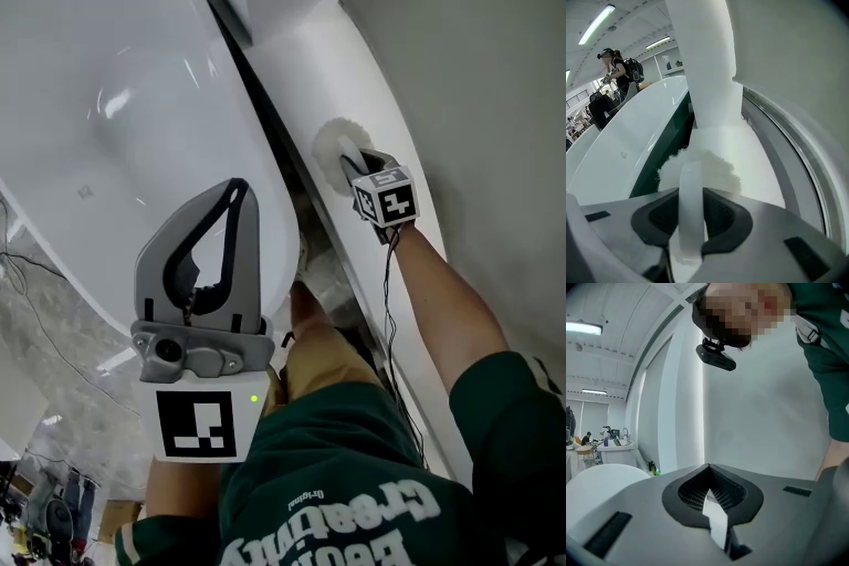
(1) Is the distance from the camera to the bathtub @ 619,148 smaller than the distance from the camera to the point at 768,168?
Solution: No.
(2) Is the distance from the camera to the point at 769,148 smaller than the distance from the camera to the pale plastic handle @ 689,193?
Solution: No.
(3) Is the distance from the camera to the point at 728,110 smaller than the distance from the camera to the point at 692,191?
Solution: No.
